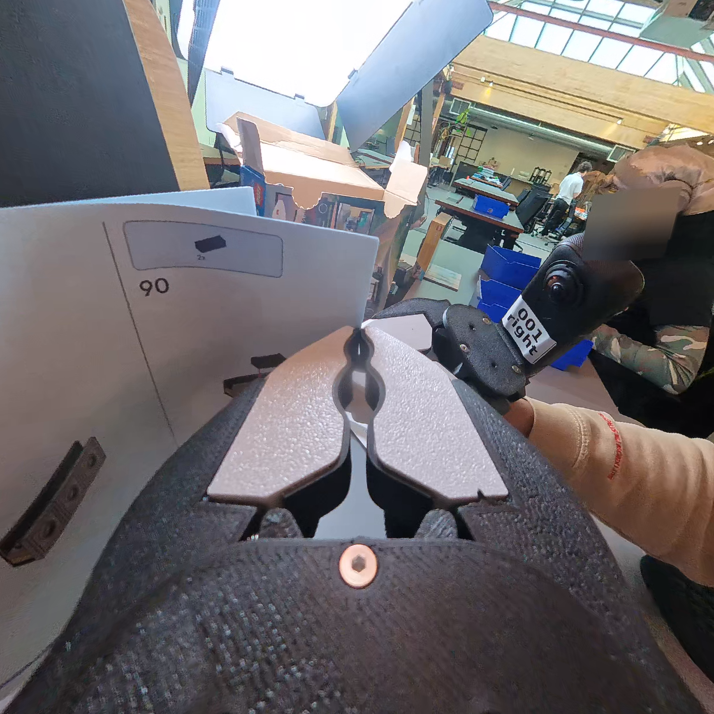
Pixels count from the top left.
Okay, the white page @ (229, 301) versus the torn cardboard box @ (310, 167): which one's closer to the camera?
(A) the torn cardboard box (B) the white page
B
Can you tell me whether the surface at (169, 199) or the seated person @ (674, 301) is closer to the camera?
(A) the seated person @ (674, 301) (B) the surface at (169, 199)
B
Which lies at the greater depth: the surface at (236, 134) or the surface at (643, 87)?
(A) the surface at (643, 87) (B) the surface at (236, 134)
A
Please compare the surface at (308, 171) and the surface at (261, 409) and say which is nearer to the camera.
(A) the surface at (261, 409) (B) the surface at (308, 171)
A
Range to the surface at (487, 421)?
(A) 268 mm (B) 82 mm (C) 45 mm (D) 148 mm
B
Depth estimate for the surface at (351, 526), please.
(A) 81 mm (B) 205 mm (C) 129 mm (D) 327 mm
D
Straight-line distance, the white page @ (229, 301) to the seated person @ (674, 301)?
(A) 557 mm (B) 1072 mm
B
